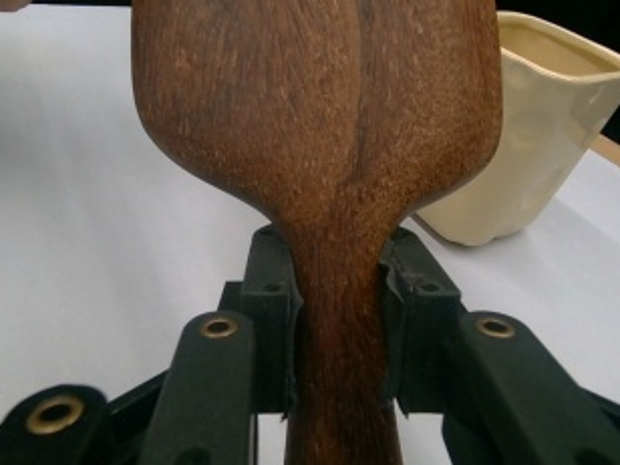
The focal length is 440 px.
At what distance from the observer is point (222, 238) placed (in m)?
0.234

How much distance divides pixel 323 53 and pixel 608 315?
242mm

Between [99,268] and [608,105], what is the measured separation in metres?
0.258

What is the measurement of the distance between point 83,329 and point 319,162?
0.145m

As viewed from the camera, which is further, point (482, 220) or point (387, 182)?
point (482, 220)

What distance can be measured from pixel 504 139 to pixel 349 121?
0.148m

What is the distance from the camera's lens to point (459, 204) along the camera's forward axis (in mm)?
241

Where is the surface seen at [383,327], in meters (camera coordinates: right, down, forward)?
(0.014, 0.018, 0.083)

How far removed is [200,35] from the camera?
0.288 ft

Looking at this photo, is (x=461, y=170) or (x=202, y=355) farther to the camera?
(x=461, y=170)

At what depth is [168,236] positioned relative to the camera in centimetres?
22.8

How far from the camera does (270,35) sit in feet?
0.292

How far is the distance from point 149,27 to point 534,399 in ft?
0.309

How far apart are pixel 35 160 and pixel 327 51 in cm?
23.0

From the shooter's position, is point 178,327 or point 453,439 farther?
point 178,327

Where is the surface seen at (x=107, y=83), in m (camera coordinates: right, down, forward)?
(-0.154, -0.113, 0.325)

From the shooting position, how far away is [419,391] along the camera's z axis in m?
0.076

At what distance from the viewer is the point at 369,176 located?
0.291ft

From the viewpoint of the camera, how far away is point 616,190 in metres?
0.355

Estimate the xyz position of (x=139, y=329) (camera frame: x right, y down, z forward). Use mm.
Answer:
(-73, 42, 186)

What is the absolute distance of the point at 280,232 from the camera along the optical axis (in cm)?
9.1

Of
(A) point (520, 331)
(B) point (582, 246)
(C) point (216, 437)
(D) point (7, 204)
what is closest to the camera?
(C) point (216, 437)

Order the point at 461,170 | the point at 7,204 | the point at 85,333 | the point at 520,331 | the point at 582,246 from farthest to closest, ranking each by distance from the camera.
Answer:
the point at 582,246
the point at 7,204
the point at 85,333
the point at 461,170
the point at 520,331
